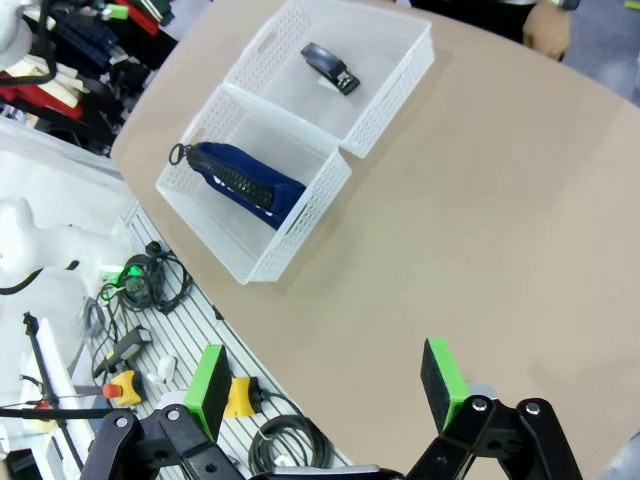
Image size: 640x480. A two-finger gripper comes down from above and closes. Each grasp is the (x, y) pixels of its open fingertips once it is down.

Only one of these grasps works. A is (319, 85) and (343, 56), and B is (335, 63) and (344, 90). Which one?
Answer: A

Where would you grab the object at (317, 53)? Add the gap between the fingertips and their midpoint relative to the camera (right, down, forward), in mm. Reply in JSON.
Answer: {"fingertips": [[314, 82], [343, 54]], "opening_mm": 67, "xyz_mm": [15, -287, 536]}

